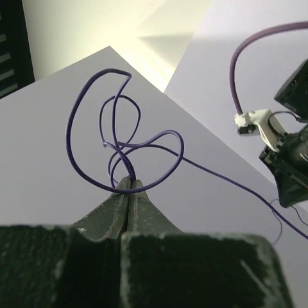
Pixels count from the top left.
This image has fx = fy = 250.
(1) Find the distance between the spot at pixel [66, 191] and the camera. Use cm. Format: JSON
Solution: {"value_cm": 72.9}
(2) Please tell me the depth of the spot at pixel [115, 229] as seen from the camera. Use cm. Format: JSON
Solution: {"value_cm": 7.6}
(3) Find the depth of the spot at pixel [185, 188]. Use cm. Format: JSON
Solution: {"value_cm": 87.6}
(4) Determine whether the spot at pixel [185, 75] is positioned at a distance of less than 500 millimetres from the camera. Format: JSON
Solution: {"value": false}
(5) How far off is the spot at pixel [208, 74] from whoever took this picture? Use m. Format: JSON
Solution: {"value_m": 0.908}
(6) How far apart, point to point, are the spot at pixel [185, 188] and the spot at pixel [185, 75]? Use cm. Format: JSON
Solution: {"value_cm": 43.4}
